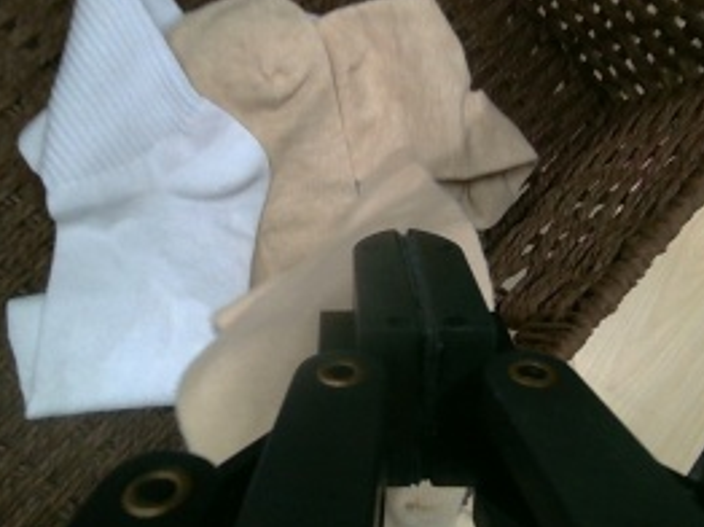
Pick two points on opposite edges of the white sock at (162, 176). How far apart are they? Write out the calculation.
True size ≈ 8.9 cm
Endpoints: (34, 168), (267, 183)
Size in the image = sqrt((267 - 34)^2 + (183 - 168)^2) = 233 px
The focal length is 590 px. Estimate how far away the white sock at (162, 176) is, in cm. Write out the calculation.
Distance from the camera = focal length * true size / size in the image = 590 * 8.9 / 233 = 22.5 cm
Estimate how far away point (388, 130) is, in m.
0.260
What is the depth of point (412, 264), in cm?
10.6
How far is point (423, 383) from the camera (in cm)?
8.2
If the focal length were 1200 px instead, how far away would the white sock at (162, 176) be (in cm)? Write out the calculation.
Distance from the camera = focal length * true size / size in the image = 1200 * 8.9 / 233 = 45.8 cm
